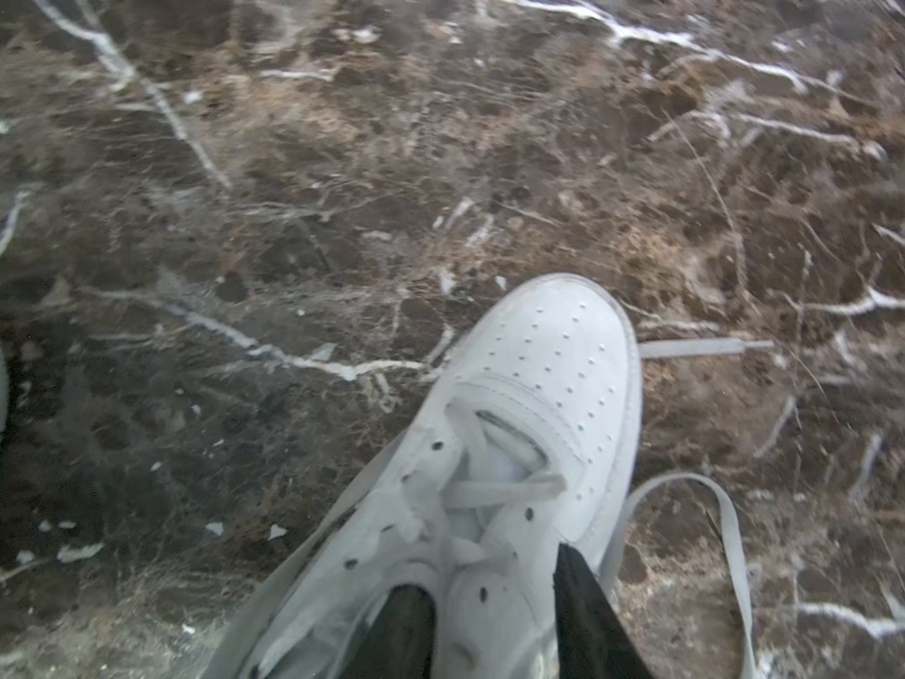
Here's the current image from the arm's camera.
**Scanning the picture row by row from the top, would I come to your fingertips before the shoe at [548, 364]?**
No.

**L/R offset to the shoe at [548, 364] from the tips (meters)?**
My estimate is 0.021m right.

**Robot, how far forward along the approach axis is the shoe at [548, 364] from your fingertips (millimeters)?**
Approximately 70mm.

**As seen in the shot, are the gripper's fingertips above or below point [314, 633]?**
In the shot, the gripper's fingertips are above point [314, 633].

